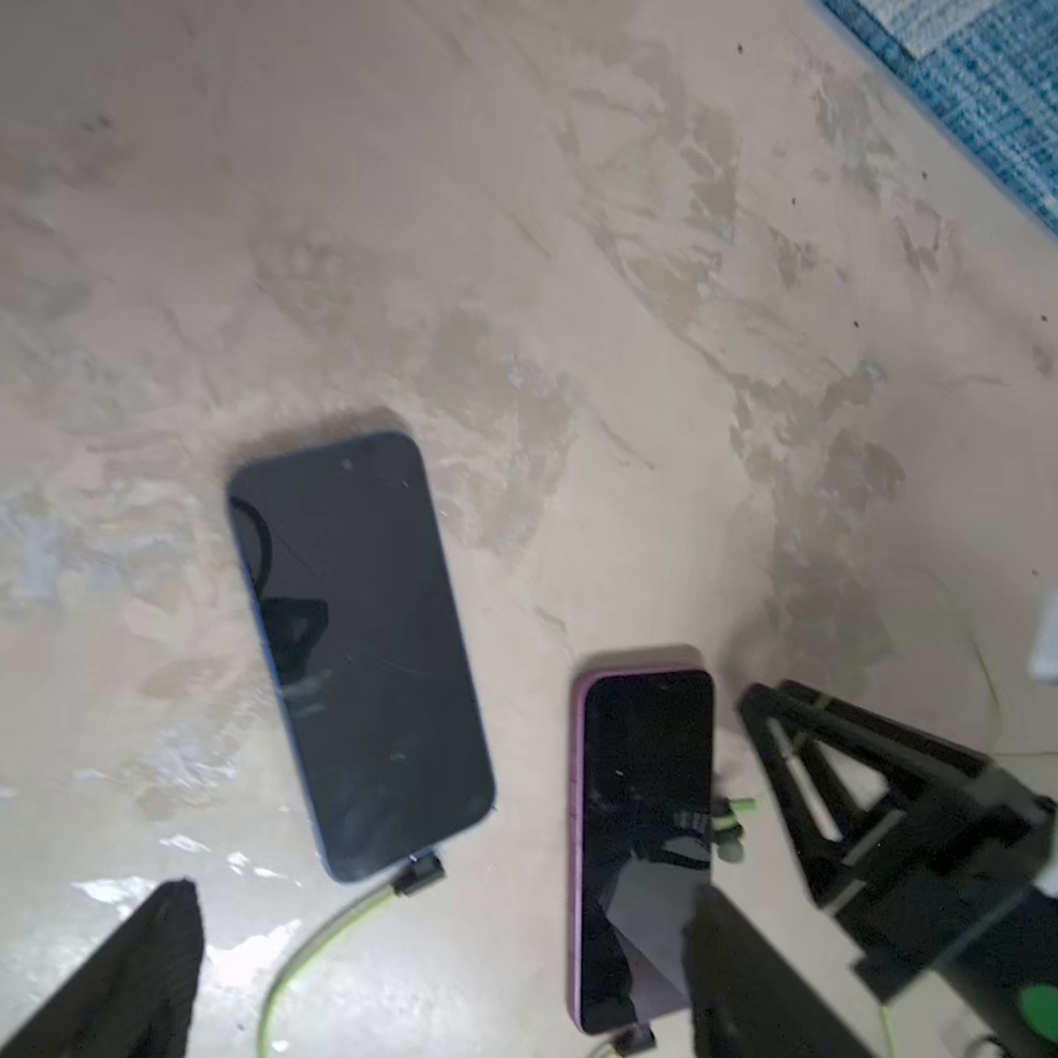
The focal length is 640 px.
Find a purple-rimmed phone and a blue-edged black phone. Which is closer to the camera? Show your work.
Purple-rimmed phone: at (638, 709), depth: about 27.5 cm
Blue-edged black phone: at (332, 515), depth: about 22.3 cm
Comparison: 22.3 < 27.5
Closer to the camera: blue-edged black phone
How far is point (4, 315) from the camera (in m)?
0.192
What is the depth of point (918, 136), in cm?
33.9
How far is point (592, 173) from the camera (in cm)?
26.5
